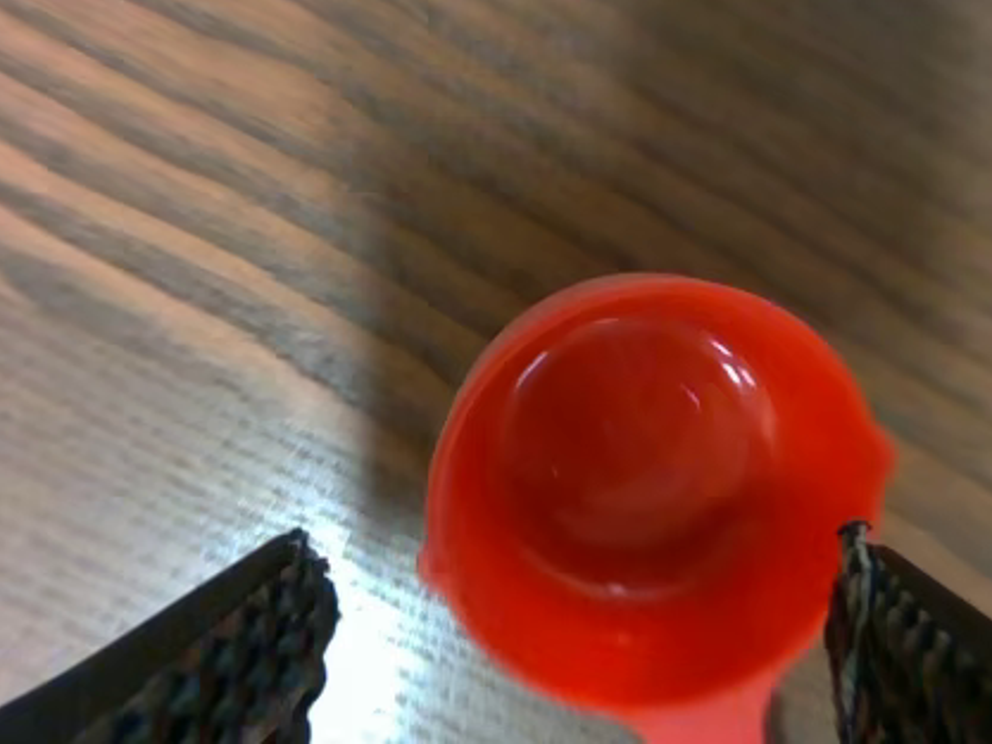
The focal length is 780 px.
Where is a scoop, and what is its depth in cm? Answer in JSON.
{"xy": [662, 459], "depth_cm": 13.2}
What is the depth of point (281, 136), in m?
0.13
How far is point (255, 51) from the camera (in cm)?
13.0
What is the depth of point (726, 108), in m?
0.14
